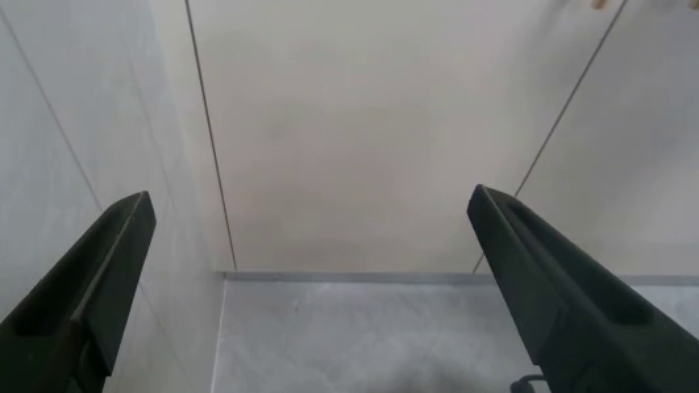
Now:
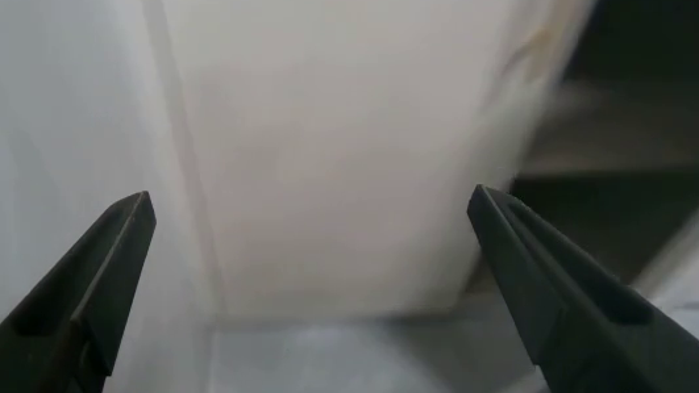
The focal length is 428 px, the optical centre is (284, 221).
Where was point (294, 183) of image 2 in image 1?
[316, 121]
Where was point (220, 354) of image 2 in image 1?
[230, 305]
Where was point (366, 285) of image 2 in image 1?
[386, 240]
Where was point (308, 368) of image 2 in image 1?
[320, 324]
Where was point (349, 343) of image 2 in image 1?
[363, 301]
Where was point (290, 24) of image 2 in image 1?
out of view
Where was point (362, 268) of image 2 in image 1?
[384, 221]
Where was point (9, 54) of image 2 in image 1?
out of view
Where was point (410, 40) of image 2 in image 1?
out of view
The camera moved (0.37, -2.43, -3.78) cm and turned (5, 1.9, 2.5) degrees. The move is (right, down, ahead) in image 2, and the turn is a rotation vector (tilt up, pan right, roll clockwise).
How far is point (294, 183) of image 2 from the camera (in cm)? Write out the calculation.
Same point in image 1: (316, 121)
Lens distortion: small
Without the rotation = (316, 121) rotated by (-5, -1.9, -2.5) degrees = (298, 159)
Shift in y = 159 - 183 = -24 px
Pixels from centre = 159 - 221 = -62 px
Depth = (focal length * move down - pixels from centre * move ahead) / shift = (428 * (-2.43) - (-62) * (-3.78)) / (-24) = (-1040.04 - 234.36) / (-24) = -1274.4 / (-24) = 53.1 cm
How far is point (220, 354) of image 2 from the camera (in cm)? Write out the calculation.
Same point in image 1: (230, 305)
Lens distortion: small
Without the rotation = (230, 305) rotated by (-5, -1.9, -2.5) degrees = (219, 348)
Shift in y = 348 - 354 = -6 px, too small to triangulate
Depth: about 79.9 cm
